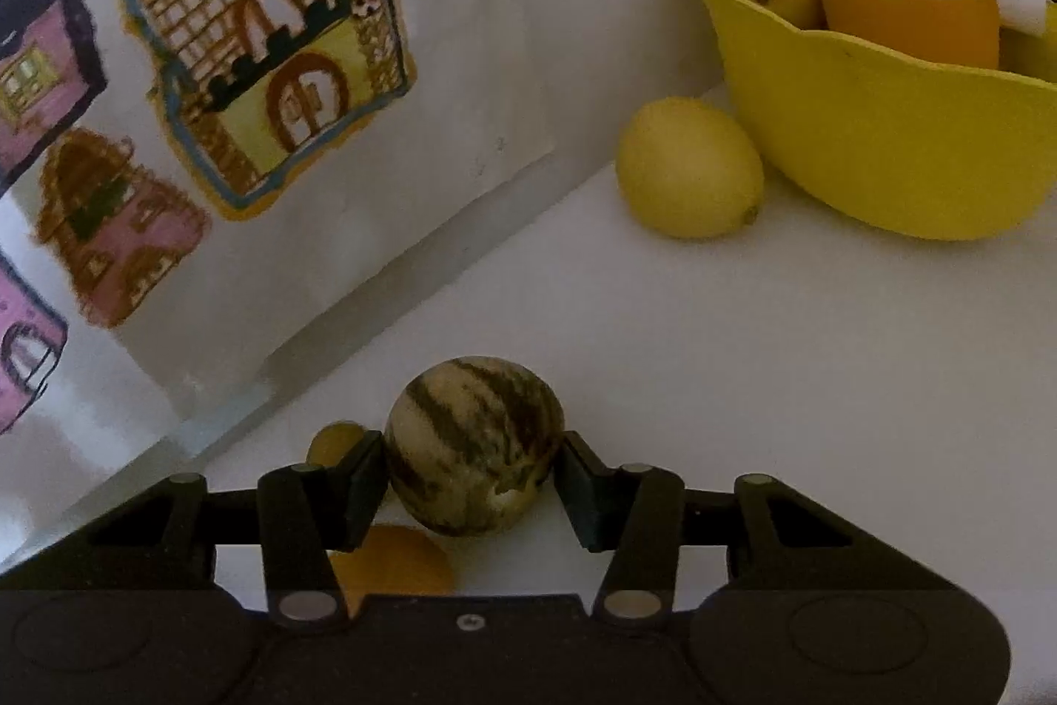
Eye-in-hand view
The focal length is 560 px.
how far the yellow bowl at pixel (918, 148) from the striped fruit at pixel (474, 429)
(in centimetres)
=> They're about 16.5 centimetres apart.
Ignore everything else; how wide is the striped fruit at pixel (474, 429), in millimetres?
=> I'd say 39 millimetres.
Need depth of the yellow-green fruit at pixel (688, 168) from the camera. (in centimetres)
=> Depth: 18.4 centimetres.
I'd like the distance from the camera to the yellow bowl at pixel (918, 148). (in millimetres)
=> It's roughly 130 millimetres from the lens.
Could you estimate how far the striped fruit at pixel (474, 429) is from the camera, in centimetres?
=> That's 11.8 centimetres.
